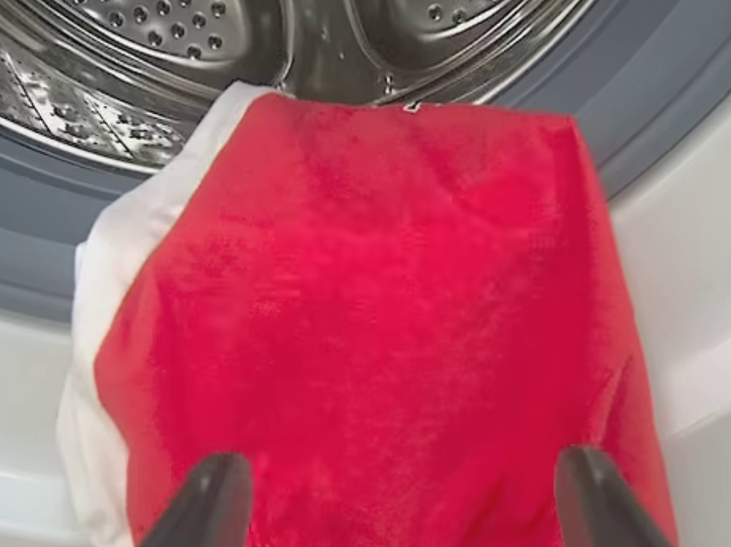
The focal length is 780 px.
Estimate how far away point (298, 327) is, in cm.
18.9
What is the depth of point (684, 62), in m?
0.185
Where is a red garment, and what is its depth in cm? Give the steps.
Pixel: (376, 336)
Endpoints: (126, 510), (647, 394)
Size in the image = √((647 - 126)² + (510 - 394)²) = 534 px
Real size ≈ 13.3 cm
Depth = focal length × real size / size in the image = 780 × 13.3 / 534 = 19.4 cm
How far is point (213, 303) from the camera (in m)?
0.189
